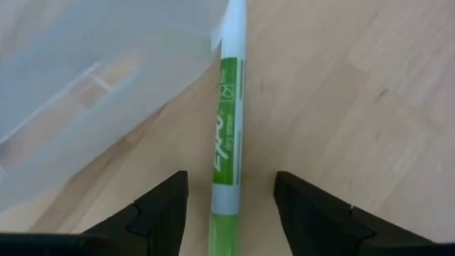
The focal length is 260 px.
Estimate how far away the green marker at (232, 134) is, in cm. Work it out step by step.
Actual size ≈ 1.1 cm
Opposite edges: (216, 134), (242, 135)
Apparent size = sqrt((242 - 216)^2 + (135 - 134)^2) = 26 px
Distance from the camera = focal length * actual size / apparent size = 260 * 1.1 / 26 = 11.0 cm
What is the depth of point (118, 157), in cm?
11.6
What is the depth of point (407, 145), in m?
0.110
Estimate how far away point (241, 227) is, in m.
0.114
